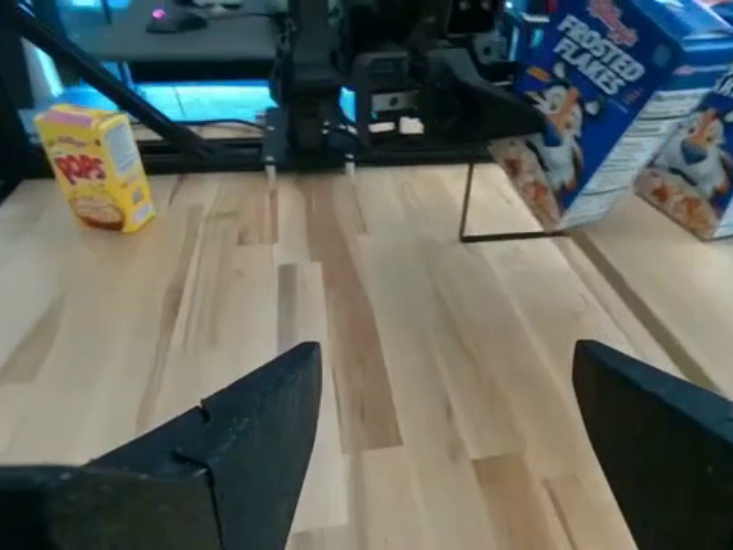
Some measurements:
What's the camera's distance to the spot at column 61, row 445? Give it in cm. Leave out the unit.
35.2

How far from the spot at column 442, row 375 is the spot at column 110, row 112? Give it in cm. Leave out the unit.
41.4

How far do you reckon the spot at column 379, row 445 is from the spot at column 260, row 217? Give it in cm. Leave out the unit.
33.9

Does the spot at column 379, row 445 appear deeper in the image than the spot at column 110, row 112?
no

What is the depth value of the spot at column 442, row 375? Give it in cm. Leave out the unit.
40.2

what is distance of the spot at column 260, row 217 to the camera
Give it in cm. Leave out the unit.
59.8

